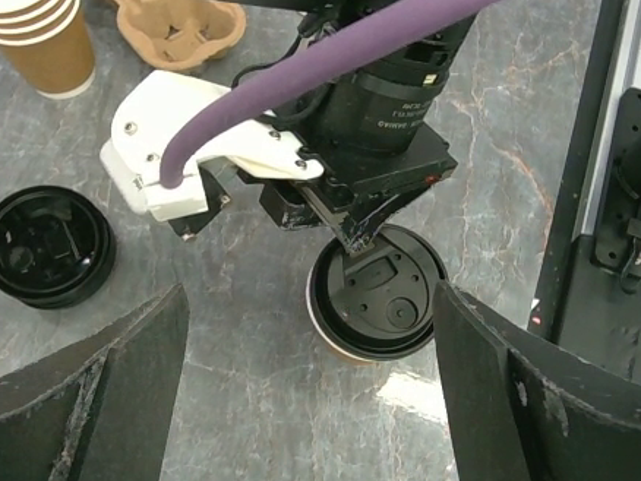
Measured across, the black lid at <46, 239> comes to 95 mm.
Judging by eye, the black lid at <46, 239> is 438 mm from the camera.
